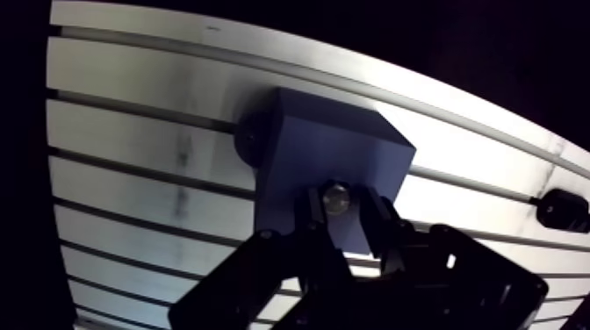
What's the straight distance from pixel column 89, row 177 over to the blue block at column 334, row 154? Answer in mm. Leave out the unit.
201

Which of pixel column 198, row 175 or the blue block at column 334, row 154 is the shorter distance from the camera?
blue block at column 334, row 154

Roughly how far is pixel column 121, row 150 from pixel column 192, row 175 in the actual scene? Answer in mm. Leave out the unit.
60

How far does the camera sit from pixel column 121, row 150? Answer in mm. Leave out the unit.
238

